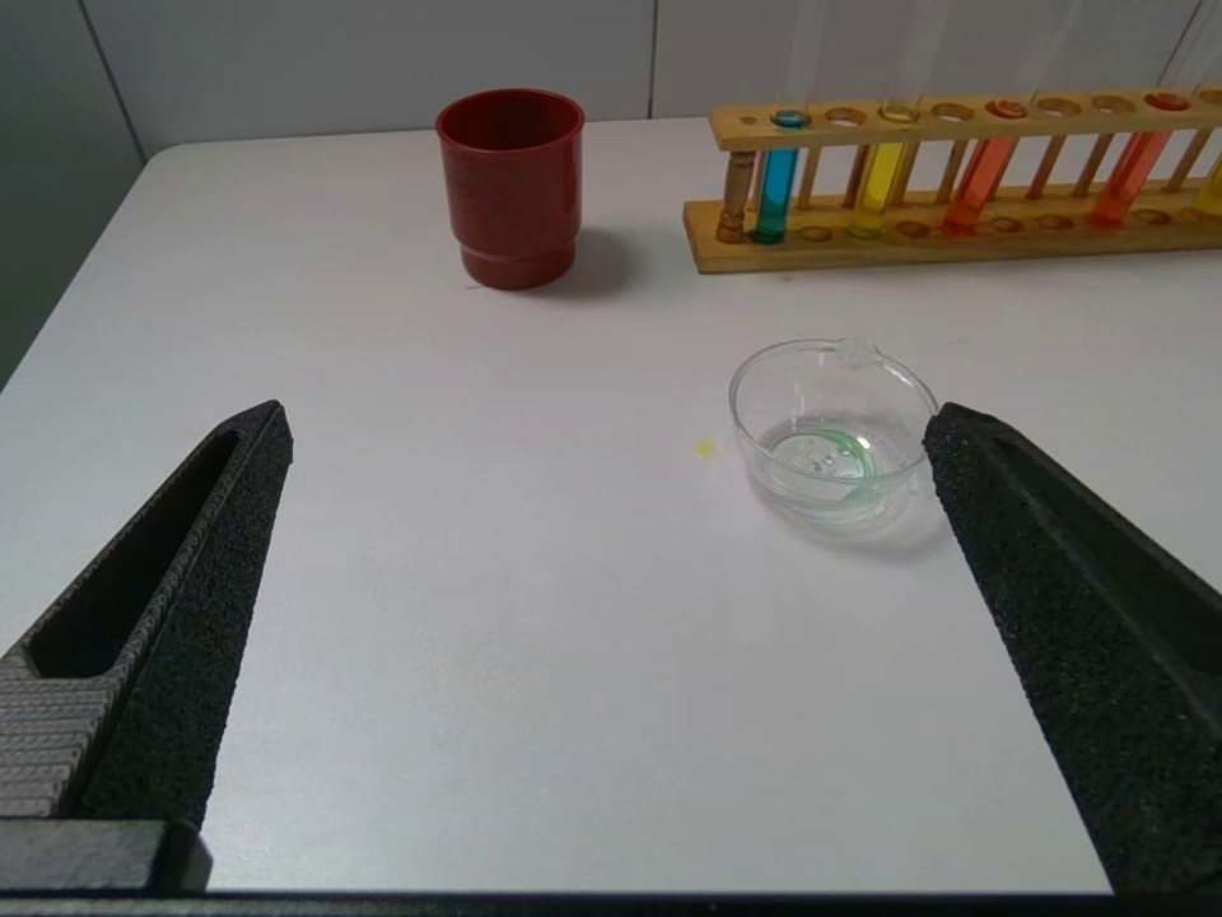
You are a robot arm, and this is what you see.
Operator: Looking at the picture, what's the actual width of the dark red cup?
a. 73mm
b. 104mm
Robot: a
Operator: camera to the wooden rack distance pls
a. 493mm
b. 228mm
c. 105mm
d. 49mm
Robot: a
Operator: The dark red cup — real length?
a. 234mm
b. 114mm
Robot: b
